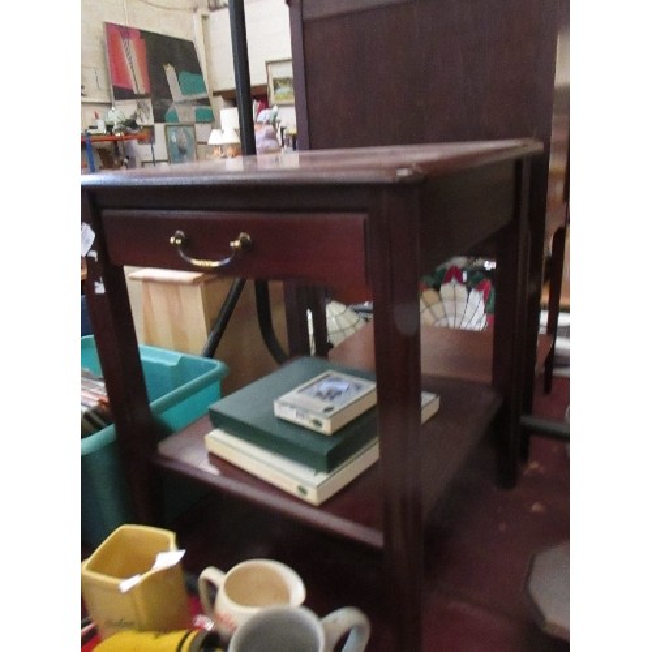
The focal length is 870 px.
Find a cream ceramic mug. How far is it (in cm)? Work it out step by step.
Pixel: (247, 592)
Endpoints: (201, 604), (300, 578)
Span in the image = sqrt((300 - 201)^2 + (604 - 578)^2) = 102 px
True span ≈ 12.9 cm
Distance = focal length * true span / span in the image = 870 * 12.9 / 102 = 110.0 cm
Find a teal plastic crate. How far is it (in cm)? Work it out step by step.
Pixel: (172, 414)
Endpoints: (84, 544), (185, 354)
Span in the image = sqrt((185 - 84)^2 + (544 - 354)^2) = 215 px
True span ≈ 35.8 cm
Distance = focal length * true span / span in the image = 870 * 35.8 / 215 = 144.9 cm
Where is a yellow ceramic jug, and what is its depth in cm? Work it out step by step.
Pixel: (136, 582)
Endpoints: (119, 527), (150, 630)
Span in the image = sqrt((150 - 119)^2 + (630 - 527)^2) = 108 px
True span ≈ 13.6 cm
Distance = focal length * true span / span in the image = 870 * 13.6 / 108 = 109.6 cm
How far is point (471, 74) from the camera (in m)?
1.43
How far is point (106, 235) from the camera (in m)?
1.17
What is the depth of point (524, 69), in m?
1.37
